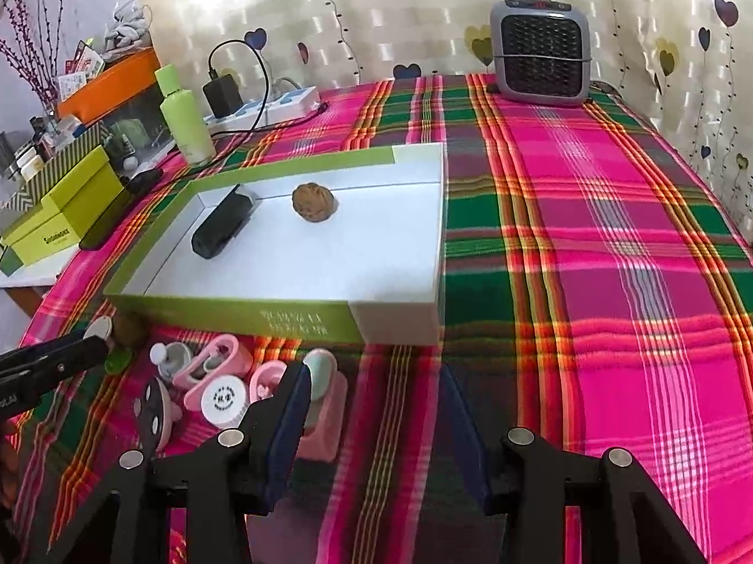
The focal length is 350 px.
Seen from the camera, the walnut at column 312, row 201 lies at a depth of 241 mm.
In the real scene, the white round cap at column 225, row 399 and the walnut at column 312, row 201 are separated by 149 mm, point to point.
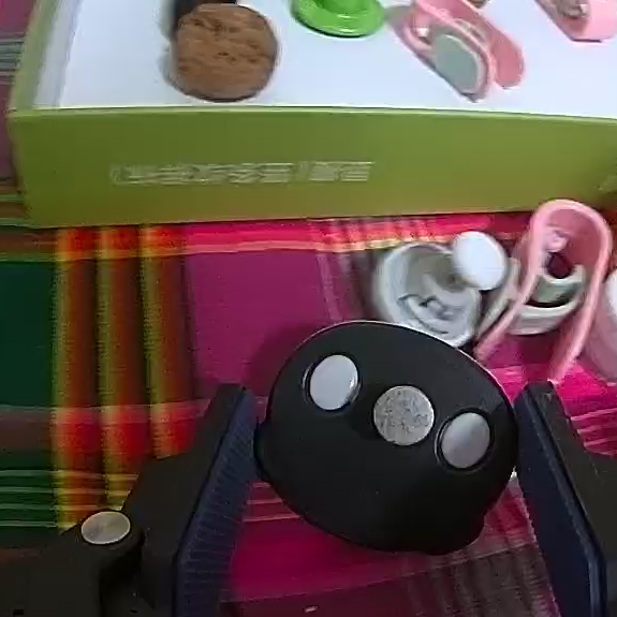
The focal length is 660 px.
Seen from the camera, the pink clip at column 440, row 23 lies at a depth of 211 mm.
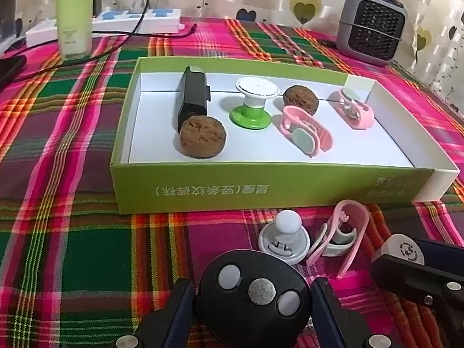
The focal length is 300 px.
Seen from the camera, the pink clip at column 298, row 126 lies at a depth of 217 mm.
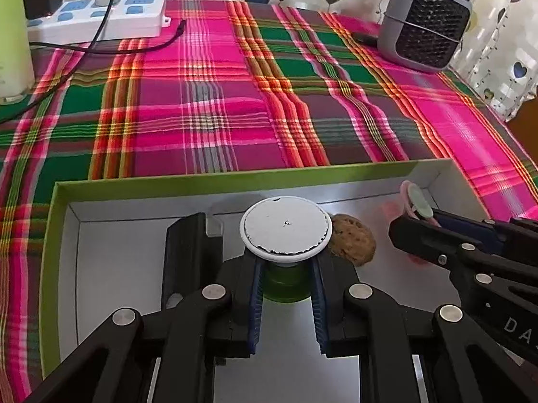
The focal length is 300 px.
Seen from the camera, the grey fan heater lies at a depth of 297 mm.
